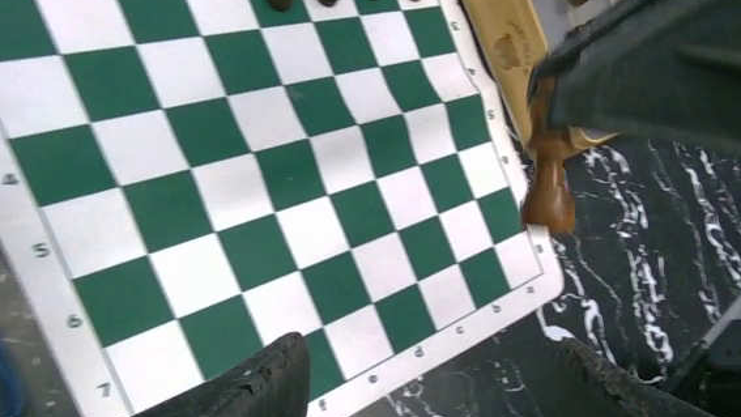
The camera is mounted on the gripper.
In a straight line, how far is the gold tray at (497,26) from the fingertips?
Distance is 35.3 centimeters.
